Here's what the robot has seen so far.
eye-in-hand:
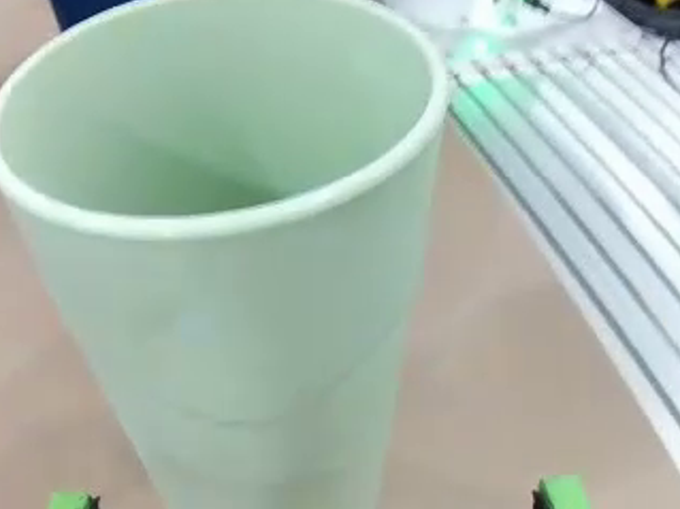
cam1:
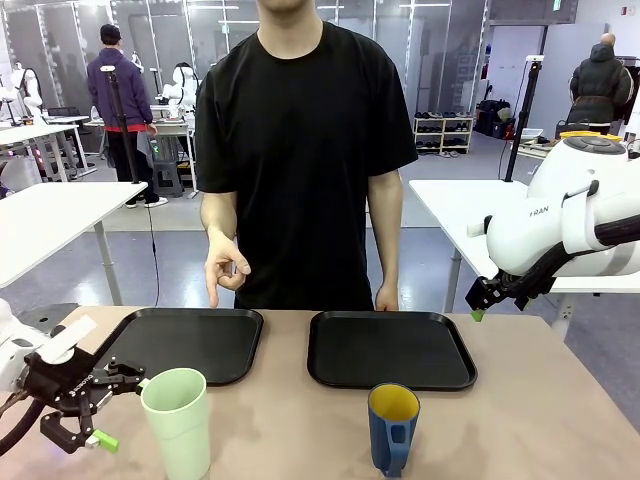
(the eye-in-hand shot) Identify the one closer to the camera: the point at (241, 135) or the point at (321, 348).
the point at (321, 348)
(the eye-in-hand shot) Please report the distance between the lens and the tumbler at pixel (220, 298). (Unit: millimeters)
about 121 mm
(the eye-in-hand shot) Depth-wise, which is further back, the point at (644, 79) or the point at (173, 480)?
the point at (644, 79)
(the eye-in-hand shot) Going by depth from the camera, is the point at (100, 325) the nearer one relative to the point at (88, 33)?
yes
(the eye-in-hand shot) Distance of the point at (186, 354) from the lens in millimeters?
about 130 mm
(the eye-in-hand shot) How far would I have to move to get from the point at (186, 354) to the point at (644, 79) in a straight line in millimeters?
about 700 mm
